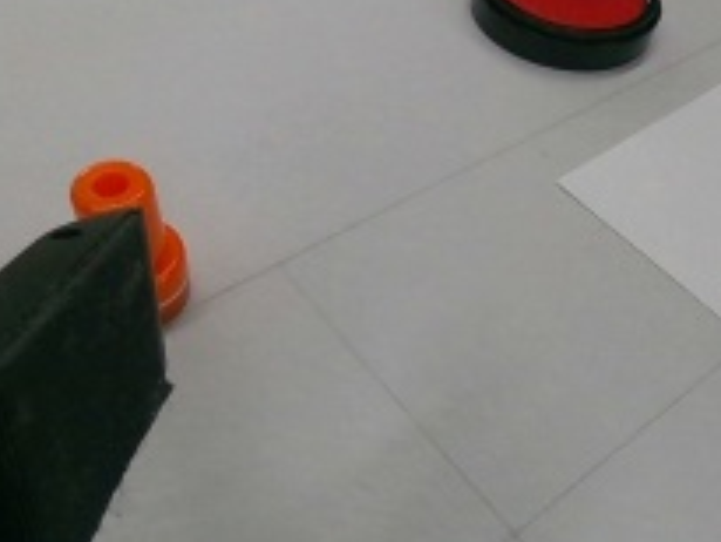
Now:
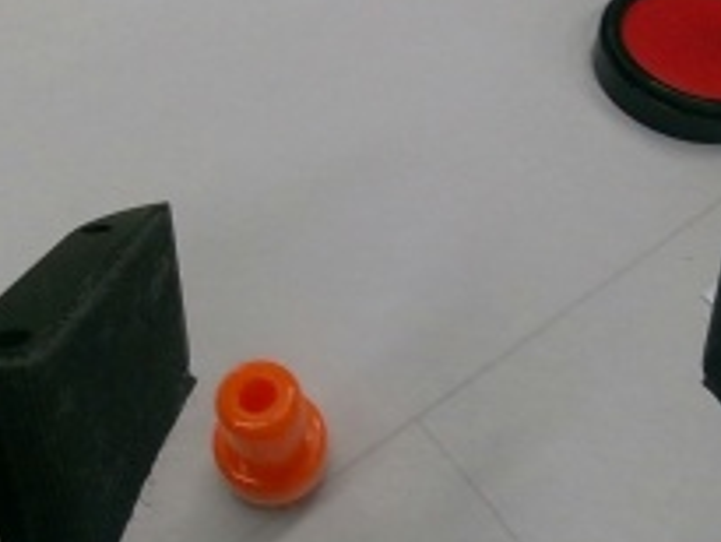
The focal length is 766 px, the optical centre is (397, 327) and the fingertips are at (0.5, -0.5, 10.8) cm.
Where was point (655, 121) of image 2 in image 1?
[524, 51]
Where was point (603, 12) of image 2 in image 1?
out of view
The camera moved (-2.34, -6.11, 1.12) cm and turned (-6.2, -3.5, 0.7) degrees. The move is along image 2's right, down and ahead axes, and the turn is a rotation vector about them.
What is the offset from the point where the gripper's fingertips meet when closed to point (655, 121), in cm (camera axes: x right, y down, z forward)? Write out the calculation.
Same point in image 1: (524, 51)
Lens distortion: small
Without the rotation = (524, 51) rotated by (6.2, 3.5, -0.7) degrees = (576, -53)
Parallax in y = -53 - 121 = -174 px
Pixels from centre = -53 - 327 = -380 px
Depth = (focal length * move down - pixels from centre * move ahead) / parallax = (766 * (-6.11) - (-380) * 1.12) / (-174) = (-4680.26 - (-425.6)) / (-174) = -4254.66 / (-174) = 24.5 cm
Right of the camera = (x - centre x) * depth / focal length = (655 - 397) * 24.5 / 766 = 8.3 cm
Down from the camera = (y - centre y) * depth / focal length = (121 - 327) * 24.5 / 766 = -6.6 cm
From the fingertips = (right, down, depth) - fingertips = (8.3, -6.6, 24.5) - (0.5, -0.5, 10.8) = (7.8, -6.1, 13.7) cm
Between the fingers? no
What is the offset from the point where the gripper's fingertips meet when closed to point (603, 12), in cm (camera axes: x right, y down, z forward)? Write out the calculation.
Same point in image 1: out of view, so can't triangulate
Depth: about 25.2 cm
Right of the camera = (x - centre x) * depth / focal length = (603 - 397) * 25.2 / 766 = 6.8 cm
Down from the camera = (y - centre y) * depth / focal length = (12 - 327) * 25.2 / 766 = -10.4 cm
From the fingertips = (right, down, depth) - fingertips = (6.8, -10.4, 25.2) - (0.5, -0.5, 10.8) = (6.3, -9.9, 14.4) cm
Between the fingers? no
